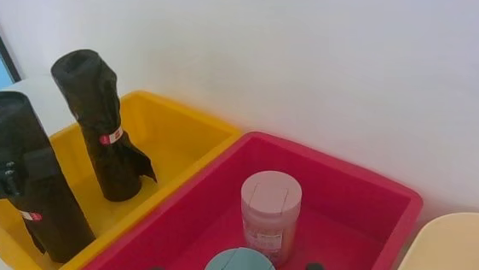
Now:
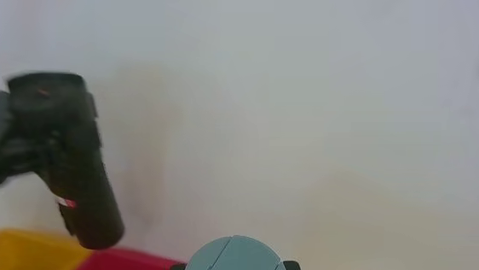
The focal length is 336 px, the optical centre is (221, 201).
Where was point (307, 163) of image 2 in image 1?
out of view
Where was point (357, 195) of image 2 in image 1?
out of view
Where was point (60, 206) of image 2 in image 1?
moved
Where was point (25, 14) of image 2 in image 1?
out of view
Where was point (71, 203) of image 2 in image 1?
moved
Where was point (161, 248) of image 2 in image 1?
[342, 145]
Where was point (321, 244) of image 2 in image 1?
out of view
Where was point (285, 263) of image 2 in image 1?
moved
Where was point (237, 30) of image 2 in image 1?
out of view
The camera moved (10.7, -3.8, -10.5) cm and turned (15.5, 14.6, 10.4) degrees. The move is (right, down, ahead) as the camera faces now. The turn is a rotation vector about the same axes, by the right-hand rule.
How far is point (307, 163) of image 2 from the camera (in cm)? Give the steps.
Same point in image 1: out of view, so can't triangulate
Estimated depth ≈ 31.2 cm
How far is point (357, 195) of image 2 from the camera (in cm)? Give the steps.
Same point in image 1: out of view, so can't triangulate
Estimated depth ≈ 30.8 cm
